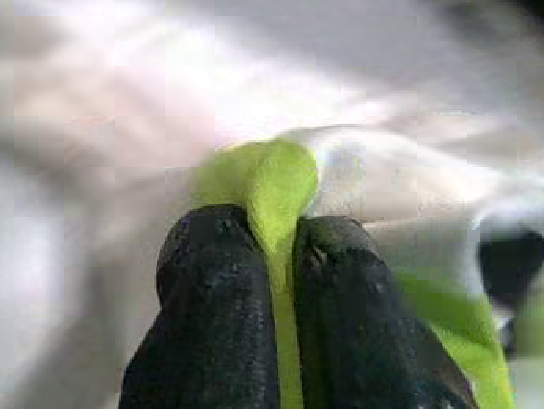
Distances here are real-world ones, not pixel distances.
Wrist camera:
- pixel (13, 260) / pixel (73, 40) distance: 0.095 m
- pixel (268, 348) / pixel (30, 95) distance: 0.184 m
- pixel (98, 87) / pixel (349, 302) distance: 0.189 m
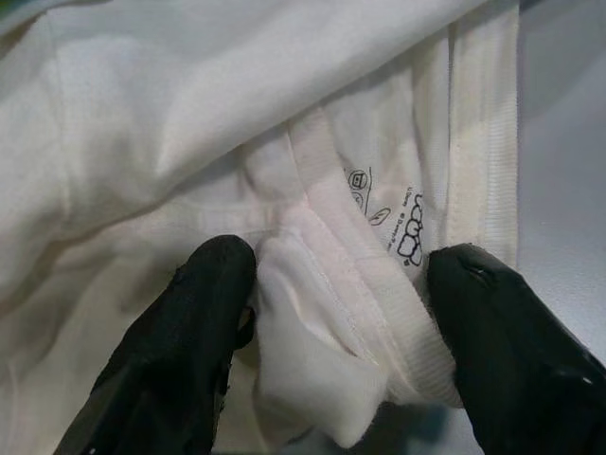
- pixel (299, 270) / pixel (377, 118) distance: 0.053 m
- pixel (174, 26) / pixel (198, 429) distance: 0.090 m
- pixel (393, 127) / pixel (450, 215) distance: 0.031 m
